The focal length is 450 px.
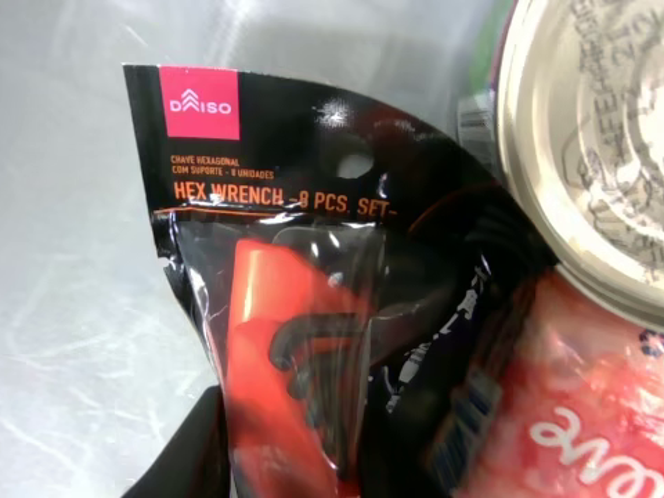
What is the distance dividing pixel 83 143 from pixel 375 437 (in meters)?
0.088

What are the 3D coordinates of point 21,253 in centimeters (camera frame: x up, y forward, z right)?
(-0.1, 10.3, -7.6)

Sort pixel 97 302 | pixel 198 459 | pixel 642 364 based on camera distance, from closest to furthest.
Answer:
pixel 198 459 → pixel 642 364 → pixel 97 302

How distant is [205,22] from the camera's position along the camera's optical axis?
0.094 meters

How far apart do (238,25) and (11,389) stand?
108 mm

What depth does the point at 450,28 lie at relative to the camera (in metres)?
0.095

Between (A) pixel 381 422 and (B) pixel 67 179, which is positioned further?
(B) pixel 67 179

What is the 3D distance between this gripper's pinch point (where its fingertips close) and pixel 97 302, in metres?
0.054

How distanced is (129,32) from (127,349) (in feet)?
0.245

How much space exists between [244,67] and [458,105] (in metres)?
0.047

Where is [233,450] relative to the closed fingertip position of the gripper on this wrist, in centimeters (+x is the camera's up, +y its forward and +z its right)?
(-0.1, -2.0, -0.8)

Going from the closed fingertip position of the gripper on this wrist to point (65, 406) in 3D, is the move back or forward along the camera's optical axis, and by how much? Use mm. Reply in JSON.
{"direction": "forward", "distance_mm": 18}

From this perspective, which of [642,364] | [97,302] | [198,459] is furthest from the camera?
[97,302]

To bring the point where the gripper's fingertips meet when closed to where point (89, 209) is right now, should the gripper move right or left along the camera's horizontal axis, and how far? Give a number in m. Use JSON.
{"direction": "left", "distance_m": 0.048}

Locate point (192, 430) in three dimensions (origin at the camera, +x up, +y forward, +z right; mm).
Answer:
(-29, 71, -23)

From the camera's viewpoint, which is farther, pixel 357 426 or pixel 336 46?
pixel 336 46

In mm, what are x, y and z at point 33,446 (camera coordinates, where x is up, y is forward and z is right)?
(-54, 114, -81)

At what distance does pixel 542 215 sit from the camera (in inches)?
3.54

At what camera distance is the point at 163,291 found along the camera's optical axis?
10.6 cm

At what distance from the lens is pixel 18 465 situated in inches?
4.55

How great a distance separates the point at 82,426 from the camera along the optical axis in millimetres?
114

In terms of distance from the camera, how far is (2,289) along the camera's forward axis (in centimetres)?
10.5

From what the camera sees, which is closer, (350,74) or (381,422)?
(381,422)

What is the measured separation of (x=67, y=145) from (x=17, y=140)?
0.039 ft

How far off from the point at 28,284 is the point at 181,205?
5.3 centimetres

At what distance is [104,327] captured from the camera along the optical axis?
4.24 inches

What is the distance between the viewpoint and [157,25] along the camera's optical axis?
3.68 inches
